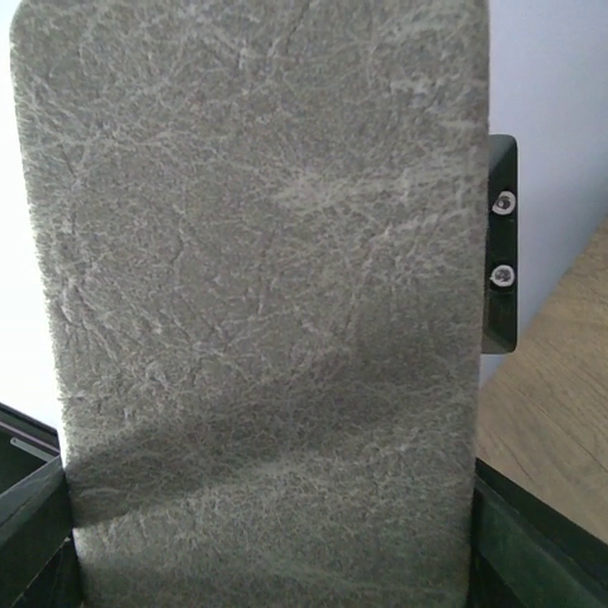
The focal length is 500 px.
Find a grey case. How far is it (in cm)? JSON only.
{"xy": [256, 174], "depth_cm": 7.0}
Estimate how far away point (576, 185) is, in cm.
66.5
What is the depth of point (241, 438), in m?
0.078
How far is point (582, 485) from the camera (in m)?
0.457
